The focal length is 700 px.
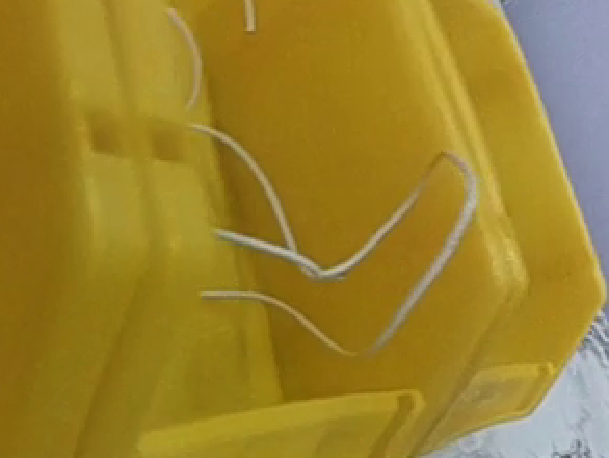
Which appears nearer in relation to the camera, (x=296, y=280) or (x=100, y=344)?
(x=100, y=344)

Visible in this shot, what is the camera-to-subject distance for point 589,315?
271 mm

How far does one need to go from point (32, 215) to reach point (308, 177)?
133 millimetres

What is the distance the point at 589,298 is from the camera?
10.70 inches

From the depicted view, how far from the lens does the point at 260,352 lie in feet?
0.682

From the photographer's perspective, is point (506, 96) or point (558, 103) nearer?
point (506, 96)

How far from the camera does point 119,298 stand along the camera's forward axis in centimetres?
8.3

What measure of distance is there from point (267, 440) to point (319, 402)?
0.021 m

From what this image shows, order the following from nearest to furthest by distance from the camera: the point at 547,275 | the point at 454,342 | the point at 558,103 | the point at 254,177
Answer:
the point at 454,342
the point at 254,177
the point at 547,275
the point at 558,103

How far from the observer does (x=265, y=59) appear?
0.224 m

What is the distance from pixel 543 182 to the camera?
0.287 m

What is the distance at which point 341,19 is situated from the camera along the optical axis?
0.208m

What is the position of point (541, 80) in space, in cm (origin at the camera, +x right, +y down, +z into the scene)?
(26.0, -16.8, 73.7)

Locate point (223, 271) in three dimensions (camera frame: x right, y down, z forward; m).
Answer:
(-0.024, 0.013, 0.208)

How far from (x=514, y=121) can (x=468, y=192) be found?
134 mm

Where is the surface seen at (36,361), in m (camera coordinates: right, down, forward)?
(-0.033, 0.016, 0.080)

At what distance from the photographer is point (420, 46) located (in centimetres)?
19.5

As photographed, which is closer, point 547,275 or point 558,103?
point 547,275

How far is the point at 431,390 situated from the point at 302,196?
6.9 centimetres

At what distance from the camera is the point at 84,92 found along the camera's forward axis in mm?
85

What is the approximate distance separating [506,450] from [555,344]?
0.081 m

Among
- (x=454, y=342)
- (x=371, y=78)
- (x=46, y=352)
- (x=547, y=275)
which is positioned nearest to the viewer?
(x=46, y=352)
